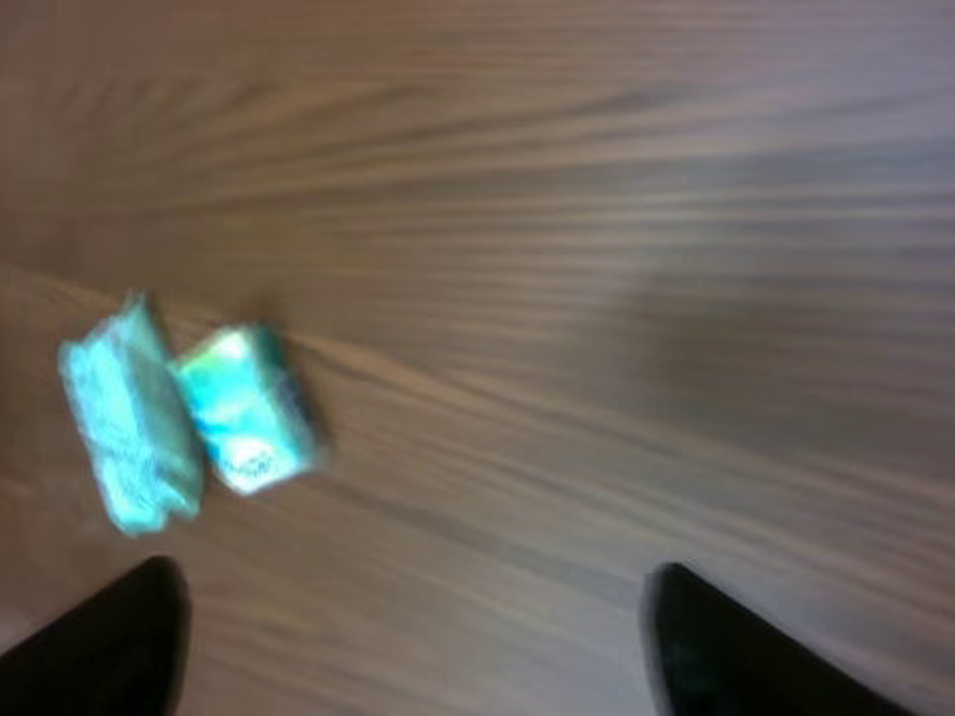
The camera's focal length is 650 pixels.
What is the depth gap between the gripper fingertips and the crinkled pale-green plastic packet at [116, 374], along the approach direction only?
The remaining forward travel before the fingers are even with the crinkled pale-green plastic packet at [116, 374] is 255 millimeters.
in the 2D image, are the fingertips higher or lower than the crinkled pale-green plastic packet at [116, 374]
The fingertips are lower in the 2D image.
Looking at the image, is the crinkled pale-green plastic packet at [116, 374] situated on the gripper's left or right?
To line up with the crinkled pale-green plastic packet at [116, 374], the gripper must shift left.
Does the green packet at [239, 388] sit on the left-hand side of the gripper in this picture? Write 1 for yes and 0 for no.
1
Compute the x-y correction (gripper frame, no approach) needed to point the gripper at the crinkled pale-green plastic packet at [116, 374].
Aligning the claw with the crinkled pale-green plastic packet at [116, 374] in the gripper frame takes 176 millimeters to the left and 91 millimeters down.
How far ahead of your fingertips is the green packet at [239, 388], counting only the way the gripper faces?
Ignoring sideways offset, the green packet at [239, 388] is ahead of the fingertips along the approach axis by 214 millimeters.
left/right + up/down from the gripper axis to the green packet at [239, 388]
The in-plane displacement from the gripper axis to the green packet at [239, 388] amounts to 93 millimeters to the left and 78 millimeters down.
